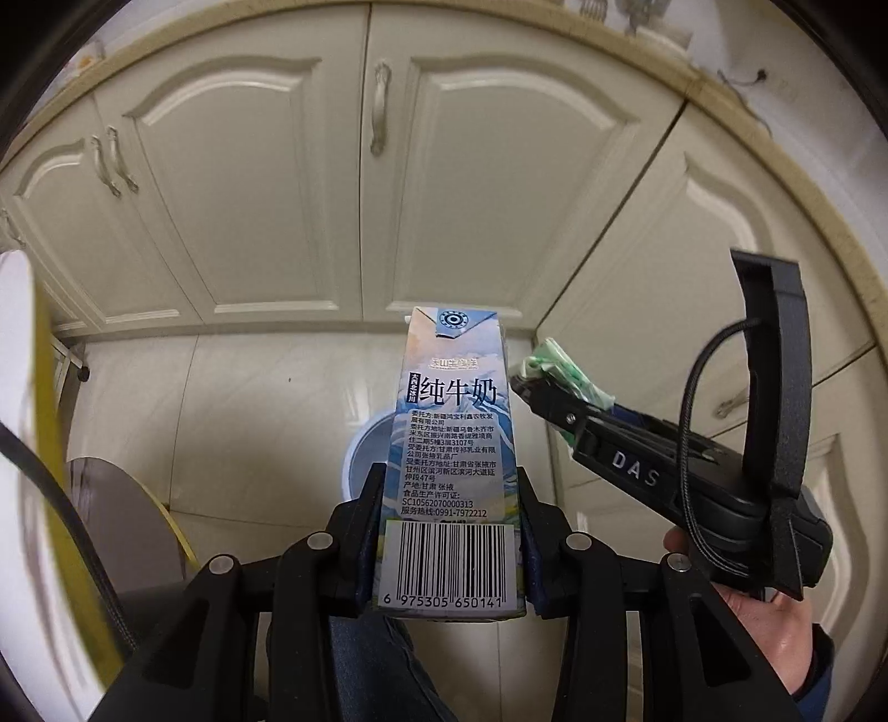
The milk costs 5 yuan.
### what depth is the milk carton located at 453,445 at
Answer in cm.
about 10.8 cm

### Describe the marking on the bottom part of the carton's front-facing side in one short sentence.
It has a black-and-white barcode with digits printed beneath it.

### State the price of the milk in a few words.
5 yuan

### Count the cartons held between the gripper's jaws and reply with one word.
One

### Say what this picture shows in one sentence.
A black gripper holds a milk carton above a tiled kitchen floor, with cream cabinets behind it and a hand holding another black gripper device on the right.

